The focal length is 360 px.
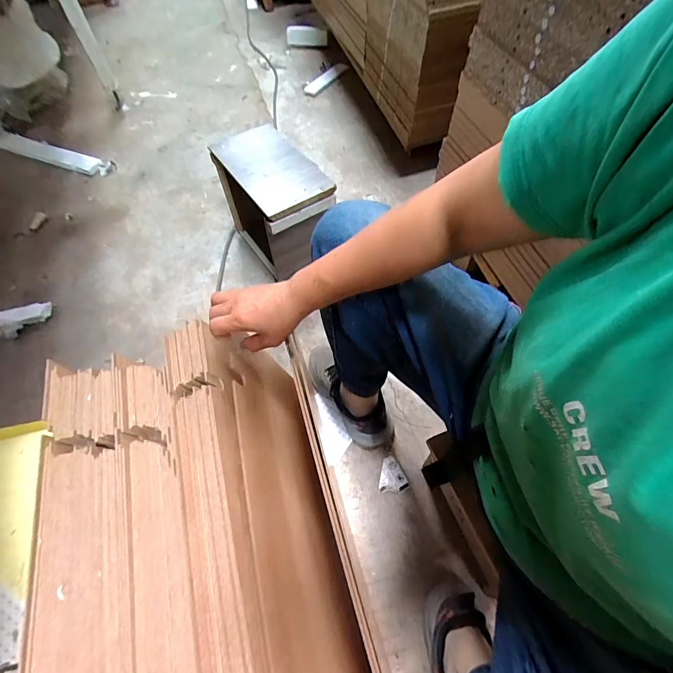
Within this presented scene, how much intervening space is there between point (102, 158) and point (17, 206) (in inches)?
13.07

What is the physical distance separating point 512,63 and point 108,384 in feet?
2.429

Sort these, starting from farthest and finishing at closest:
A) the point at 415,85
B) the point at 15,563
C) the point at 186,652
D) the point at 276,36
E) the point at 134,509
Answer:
the point at 276,36 → the point at 415,85 → the point at 15,563 → the point at 134,509 → the point at 186,652

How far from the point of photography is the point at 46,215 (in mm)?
1170

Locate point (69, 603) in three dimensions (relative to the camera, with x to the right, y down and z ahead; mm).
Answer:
(-251, 251, 330)

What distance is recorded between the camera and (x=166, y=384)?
46.1cm

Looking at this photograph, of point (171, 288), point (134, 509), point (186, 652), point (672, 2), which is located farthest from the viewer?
point (171, 288)

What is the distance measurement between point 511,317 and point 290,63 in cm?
177.9

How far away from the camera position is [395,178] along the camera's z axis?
3.975 feet

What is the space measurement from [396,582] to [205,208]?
1176 millimetres

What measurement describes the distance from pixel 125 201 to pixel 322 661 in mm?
1352

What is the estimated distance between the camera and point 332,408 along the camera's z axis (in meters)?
0.808

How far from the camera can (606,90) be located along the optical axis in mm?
193

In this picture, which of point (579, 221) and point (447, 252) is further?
point (447, 252)

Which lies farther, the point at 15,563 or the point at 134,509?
the point at 15,563

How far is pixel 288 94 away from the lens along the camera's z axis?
5.146 feet

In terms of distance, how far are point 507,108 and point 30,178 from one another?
1.511 m

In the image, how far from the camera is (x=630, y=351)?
0.175m

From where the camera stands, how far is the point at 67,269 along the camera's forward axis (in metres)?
1.095

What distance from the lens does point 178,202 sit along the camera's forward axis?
48.80 inches

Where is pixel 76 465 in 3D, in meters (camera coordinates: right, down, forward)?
(-0.293, 0.147, 0.404)

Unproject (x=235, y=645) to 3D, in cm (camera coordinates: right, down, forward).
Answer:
(-9.3, 28.4, 32.0)

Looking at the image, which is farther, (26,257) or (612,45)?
(26,257)
